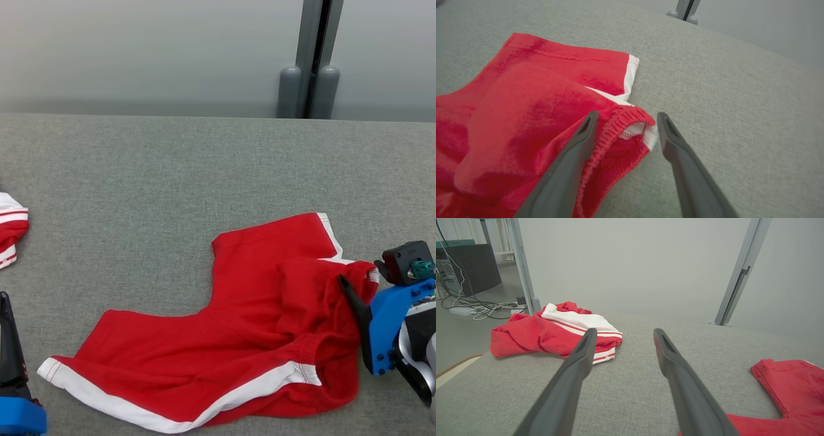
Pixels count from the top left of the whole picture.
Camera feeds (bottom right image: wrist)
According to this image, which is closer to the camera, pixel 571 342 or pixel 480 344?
pixel 571 342

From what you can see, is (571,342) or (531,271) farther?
(531,271)

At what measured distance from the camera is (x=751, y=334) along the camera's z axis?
355 mm

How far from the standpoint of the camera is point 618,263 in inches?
26.17

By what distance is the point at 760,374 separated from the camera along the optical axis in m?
0.228

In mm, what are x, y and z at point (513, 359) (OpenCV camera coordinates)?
(-208, 66, 261)

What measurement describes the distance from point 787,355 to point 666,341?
0.367 metres

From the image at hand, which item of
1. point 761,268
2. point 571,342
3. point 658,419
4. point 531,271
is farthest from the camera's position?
point 531,271

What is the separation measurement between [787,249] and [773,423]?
66.2 cm

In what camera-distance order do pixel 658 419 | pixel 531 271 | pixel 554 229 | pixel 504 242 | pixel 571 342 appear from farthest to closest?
pixel 504 242 → pixel 531 271 → pixel 554 229 → pixel 571 342 → pixel 658 419

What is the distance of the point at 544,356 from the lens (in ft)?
0.876

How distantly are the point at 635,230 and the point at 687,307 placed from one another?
1.298ft

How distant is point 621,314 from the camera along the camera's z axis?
432 millimetres

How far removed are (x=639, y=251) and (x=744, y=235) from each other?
393 mm

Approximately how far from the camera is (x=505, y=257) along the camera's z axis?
2.396m

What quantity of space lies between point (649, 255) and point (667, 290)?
0.552 feet

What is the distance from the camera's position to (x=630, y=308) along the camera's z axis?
0.751m

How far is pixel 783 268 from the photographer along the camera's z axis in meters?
0.539

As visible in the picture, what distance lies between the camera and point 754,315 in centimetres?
64.6

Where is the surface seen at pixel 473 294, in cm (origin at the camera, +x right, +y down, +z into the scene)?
(-132.5, -23.6, 120.8)

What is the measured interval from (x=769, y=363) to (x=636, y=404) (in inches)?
8.84

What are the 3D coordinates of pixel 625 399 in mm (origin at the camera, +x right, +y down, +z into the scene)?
(-6, 104, 199)

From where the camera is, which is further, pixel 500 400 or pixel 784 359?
pixel 784 359
